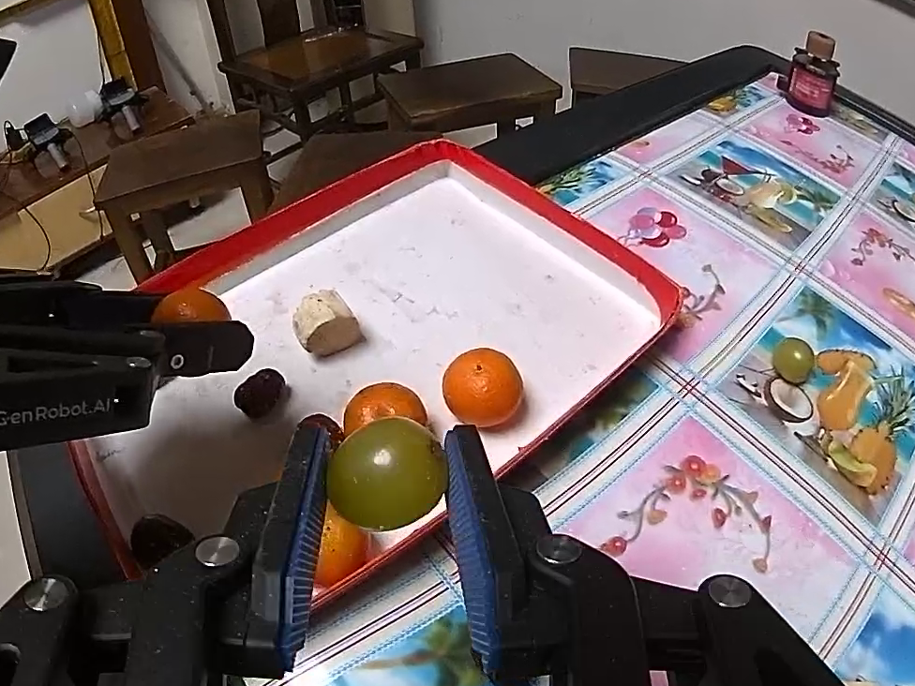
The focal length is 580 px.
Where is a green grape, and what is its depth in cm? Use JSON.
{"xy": [390, 470], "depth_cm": 11.2}
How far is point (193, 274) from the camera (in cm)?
33.2
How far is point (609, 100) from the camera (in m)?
0.52
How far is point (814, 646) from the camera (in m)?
0.16
